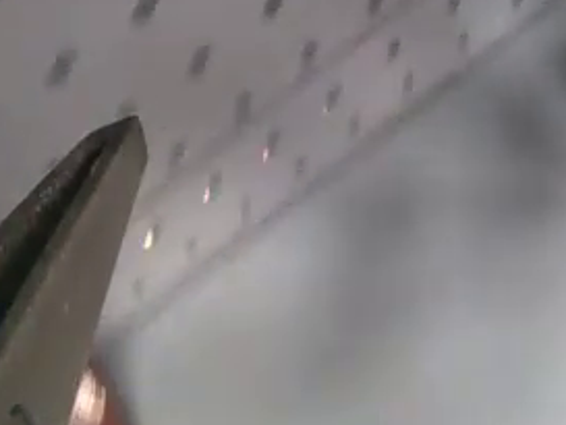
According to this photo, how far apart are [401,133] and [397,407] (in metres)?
0.10

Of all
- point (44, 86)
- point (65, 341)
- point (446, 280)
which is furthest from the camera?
point (446, 280)

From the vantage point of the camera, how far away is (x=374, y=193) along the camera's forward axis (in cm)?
25.6

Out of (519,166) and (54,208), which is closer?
(54,208)

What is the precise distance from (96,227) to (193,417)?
16.4 centimetres

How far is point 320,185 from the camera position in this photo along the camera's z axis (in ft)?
0.87

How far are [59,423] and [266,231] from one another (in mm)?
175

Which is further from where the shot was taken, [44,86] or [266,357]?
[266,357]

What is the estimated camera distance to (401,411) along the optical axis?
0.23 m

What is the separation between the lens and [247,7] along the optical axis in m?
0.18

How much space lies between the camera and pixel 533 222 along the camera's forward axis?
0.748ft

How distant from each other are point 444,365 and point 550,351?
0.04m

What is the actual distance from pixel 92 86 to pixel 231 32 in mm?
40

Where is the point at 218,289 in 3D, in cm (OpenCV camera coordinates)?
(-2.3, 2.9, 26.7)

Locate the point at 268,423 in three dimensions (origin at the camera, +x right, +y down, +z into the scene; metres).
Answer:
(-0.004, 0.074, 0.242)

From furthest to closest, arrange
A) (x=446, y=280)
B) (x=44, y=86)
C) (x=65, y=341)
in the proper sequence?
(x=446, y=280)
(x=44, y=86)
(x=65, y=341)

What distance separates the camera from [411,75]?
244 mm

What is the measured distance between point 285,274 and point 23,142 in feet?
0.35

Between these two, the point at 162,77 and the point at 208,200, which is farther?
the point at 208,200

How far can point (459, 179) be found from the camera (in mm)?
244

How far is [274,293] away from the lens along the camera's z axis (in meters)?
0.26

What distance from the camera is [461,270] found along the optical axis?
9.17 inches

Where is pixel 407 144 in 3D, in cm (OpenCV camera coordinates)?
(4.8, -2.6, 25.6)
